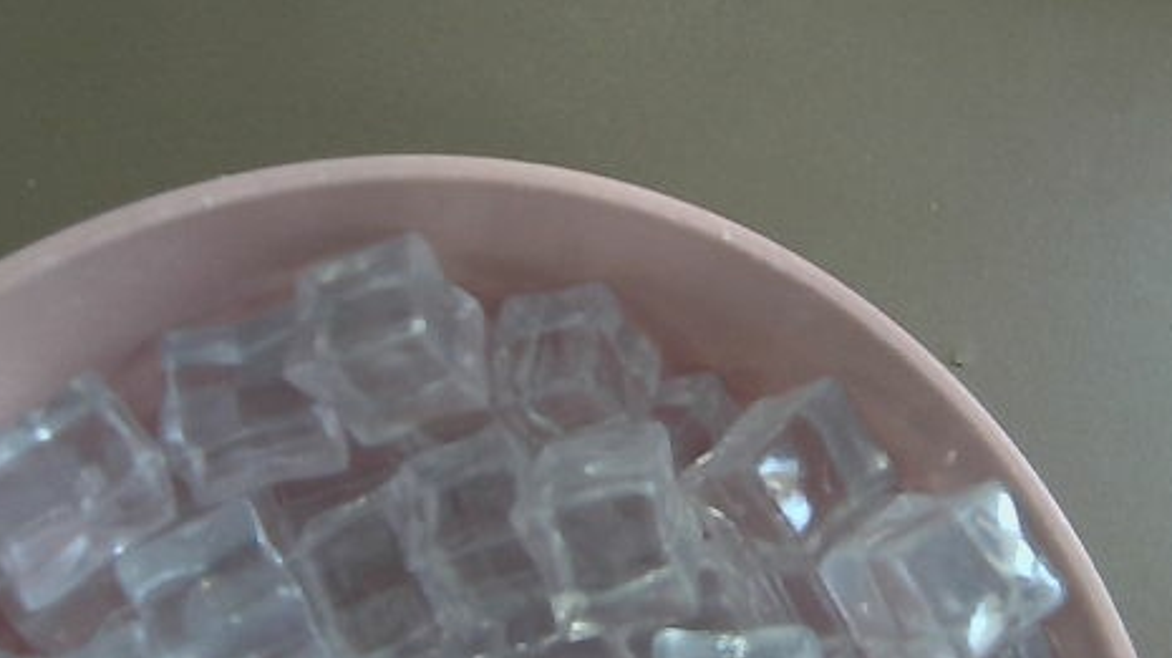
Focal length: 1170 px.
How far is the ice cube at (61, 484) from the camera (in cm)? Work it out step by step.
Real size ≈ 2.5 cm
Opposite edges: (22, 418), (109, 563)
Size in pixels = √((109 - 22)² + (563 - 418)²) = 169 px
Depth = focal length × real size / size in pixels = 1170 × 2.5 / 169 = 17.3 cm
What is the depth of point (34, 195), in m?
0.238
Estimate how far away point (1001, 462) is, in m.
0.162
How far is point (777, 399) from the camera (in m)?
0.181
